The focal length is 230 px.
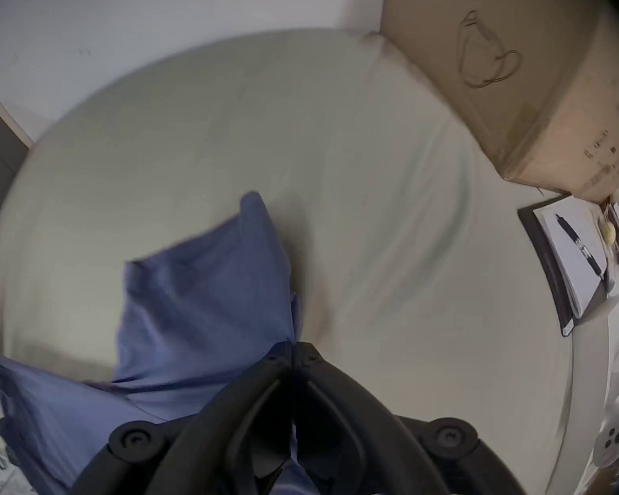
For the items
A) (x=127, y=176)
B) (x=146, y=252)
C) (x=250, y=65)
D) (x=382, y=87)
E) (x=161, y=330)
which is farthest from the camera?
(x=250, y=65)

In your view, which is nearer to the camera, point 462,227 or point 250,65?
point 462,227

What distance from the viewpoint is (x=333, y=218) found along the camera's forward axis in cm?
18.5

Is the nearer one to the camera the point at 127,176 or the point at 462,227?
the point at 462,227

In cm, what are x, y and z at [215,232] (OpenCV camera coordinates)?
(-7.8, -1.3, 17.7)

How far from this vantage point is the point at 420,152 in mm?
221

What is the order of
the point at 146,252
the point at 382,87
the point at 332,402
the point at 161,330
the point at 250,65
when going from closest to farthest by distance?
the point at 332,402, the point at 161,330, the point at 146,252, the point at 382,87, the point at 250,65

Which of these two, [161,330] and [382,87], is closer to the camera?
[161,330]

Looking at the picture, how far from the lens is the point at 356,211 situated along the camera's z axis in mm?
188

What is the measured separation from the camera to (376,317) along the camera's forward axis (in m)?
0.154

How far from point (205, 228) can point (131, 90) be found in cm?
51.6

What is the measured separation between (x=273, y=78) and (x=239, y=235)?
27.5cm

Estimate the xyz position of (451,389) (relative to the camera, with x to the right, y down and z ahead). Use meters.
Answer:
(0.112, 0.108, 0.130)

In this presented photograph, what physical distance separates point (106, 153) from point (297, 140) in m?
0.308

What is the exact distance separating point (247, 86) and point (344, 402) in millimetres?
380

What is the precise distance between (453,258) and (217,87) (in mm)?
394

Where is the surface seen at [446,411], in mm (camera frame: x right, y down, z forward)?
(108, 124, 124)

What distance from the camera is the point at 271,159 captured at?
212 millimetres

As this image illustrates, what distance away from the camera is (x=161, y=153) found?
0.735ft

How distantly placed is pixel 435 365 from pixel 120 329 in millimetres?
262

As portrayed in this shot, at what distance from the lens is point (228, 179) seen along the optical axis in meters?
0.202

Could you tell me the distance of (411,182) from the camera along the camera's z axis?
0.202 meters

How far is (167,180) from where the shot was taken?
20.5 centimetres
